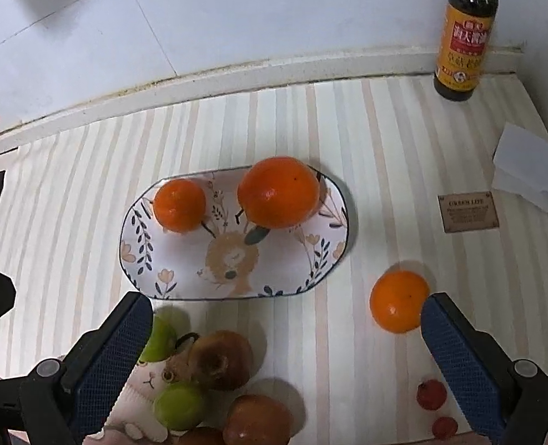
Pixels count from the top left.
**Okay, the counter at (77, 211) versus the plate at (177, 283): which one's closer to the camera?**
the plate

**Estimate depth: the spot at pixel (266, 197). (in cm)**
33.9cm

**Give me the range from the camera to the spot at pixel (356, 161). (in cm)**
41.5cm

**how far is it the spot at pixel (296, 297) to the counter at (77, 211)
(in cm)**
36.2cm

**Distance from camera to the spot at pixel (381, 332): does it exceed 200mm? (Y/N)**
Y

